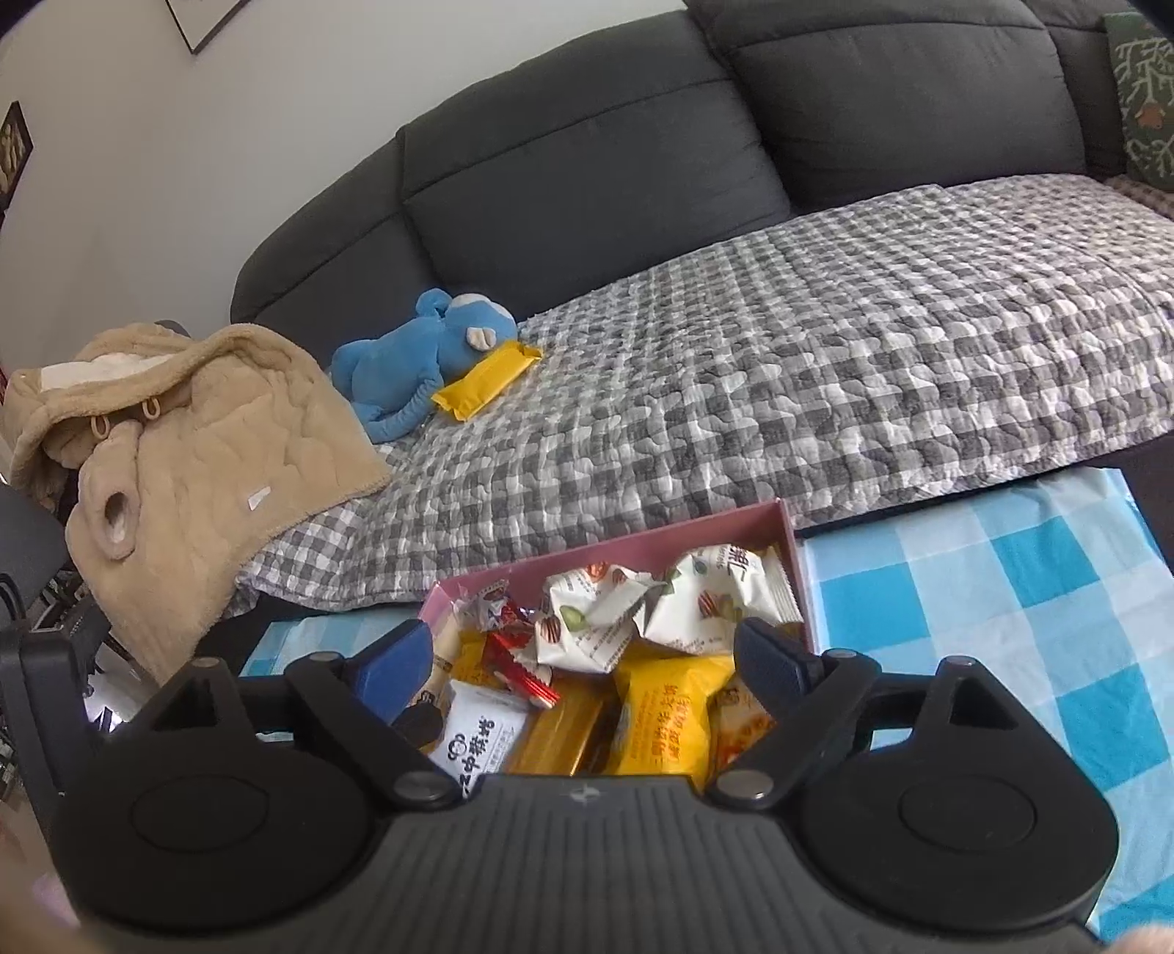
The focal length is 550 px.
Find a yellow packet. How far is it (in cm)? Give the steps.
Location: (467, 395)
Opposite edges: (446, 409), (532, 347)
Size in pixels = √((532 - 446)² + (409 - 347)²) = 106 px
Actual size ≈ 12.3 cm
Distance = focal length × actual size / size in pixels = 550 × 12.3 / 106 = 63.8 cm
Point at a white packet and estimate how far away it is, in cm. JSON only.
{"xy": [715, 588], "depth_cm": 24.7}
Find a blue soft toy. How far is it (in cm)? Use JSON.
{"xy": [389, 379], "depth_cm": 70.2}
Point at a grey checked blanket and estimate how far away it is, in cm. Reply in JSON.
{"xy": [923, 343], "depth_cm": 30.6}
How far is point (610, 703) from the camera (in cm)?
26.3
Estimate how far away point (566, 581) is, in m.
0.27
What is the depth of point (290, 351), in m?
0.81
